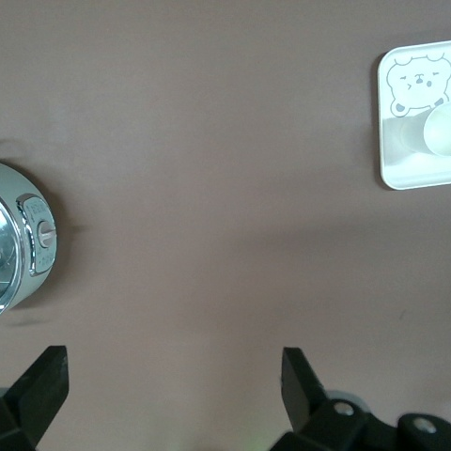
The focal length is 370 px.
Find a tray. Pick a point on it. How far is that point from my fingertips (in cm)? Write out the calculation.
Where the fingertips would meet: pixel (174, 367), depth ≈ 16.4 cm
Tray: pixel (421, 77), depth ≈ 57.5 cm
Ahead = object depth − fingertip depth = 57.5 − 16.4 = 41.1 cm
Right of the fingertips ≈ 36.7 cm
Down from the fingertips ≈ -30.5 cm
Distance = √(ahead² + right² + down²) = √(41.1² + 36.7² + (-30.5)²) = 63.0 cm
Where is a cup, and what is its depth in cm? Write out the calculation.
Pixel: (443, 131)
Opposite edges: (432, 109), (449, 155)
Span in pixels = √((449 − 432)² + (155 − 109)²) = 49 px
True span ≈ 7.5 cm
Distance from the camera = focal length × true span / span in pixels = 370 × 7.5 / 49 = 56.6 cm
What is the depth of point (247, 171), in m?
0.61
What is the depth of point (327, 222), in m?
0.62
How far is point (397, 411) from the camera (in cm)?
68.8
